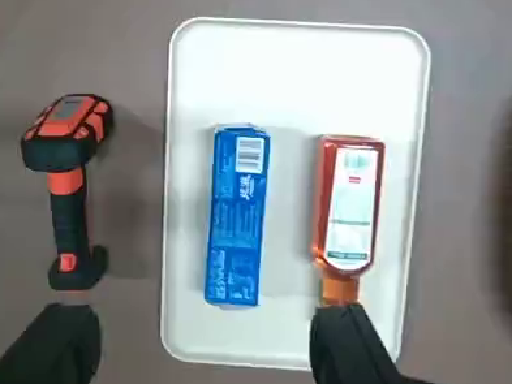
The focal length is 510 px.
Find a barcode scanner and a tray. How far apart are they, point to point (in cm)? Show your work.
Barcode scanner: pixel (73, 126), depth ≈ 45.6 cm
Tray: pixel (302, 81), depth ≈ 52.2 cm
Offset in the image plane ≈ 22.2 cm
Depth offset = 52.2 - 45.6 = 6.6 cm
Straight-line distance = √(offset in the image plane² + depth offset²) = √(22.2² + 6.6²) = 23.2 cm
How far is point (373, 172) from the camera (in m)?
0.47
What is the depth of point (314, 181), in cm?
53.6
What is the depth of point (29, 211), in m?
0.56
